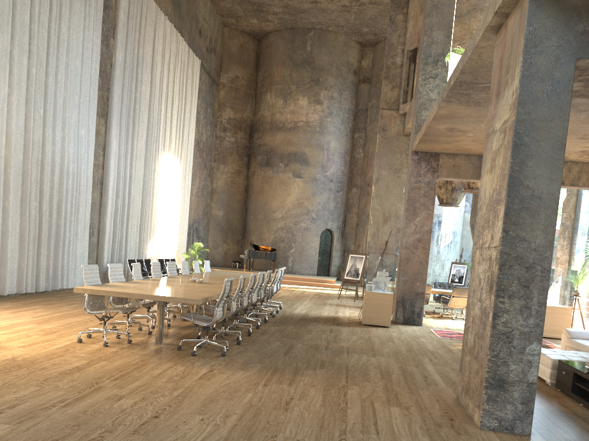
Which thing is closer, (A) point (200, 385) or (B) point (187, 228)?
(A) point (200, 385)

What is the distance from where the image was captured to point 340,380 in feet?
20.7

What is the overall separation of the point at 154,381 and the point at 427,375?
3.49 meters

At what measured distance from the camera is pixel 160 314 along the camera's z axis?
761cm

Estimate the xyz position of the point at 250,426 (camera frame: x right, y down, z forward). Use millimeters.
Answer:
(-359, 1660, 4377)

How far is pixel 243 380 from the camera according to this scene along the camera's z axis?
5.92 meters

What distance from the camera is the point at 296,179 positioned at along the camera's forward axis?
26.5 m

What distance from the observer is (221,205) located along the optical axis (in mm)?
27315

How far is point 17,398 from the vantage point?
457 centimetres

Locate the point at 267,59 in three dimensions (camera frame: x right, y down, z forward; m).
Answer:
(-1.26, -7.56, 27.73)

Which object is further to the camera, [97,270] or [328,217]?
[328,217]

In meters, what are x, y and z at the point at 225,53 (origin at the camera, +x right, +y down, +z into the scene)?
(-3.23, -7.77, 27.52)

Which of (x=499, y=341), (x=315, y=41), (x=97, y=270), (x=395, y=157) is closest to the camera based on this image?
(x=499, y=341)

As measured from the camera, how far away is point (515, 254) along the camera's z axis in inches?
193

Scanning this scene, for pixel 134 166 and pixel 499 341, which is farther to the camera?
pixel 134 166

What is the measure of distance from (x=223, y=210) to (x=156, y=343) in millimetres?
19926

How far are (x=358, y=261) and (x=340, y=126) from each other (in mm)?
10904

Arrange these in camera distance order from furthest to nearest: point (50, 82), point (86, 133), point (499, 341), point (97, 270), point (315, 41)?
1. point (315, 41)
2. point (86, 133)
3. point (50, 82)
4. point (97, 270)
5. point (499, 341)

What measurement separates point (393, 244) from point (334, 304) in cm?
449

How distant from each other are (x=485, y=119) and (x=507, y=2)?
4.26 m

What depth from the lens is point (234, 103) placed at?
90.9 feet

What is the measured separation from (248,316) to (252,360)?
3.59 metres

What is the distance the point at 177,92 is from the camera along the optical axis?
68.1 ft
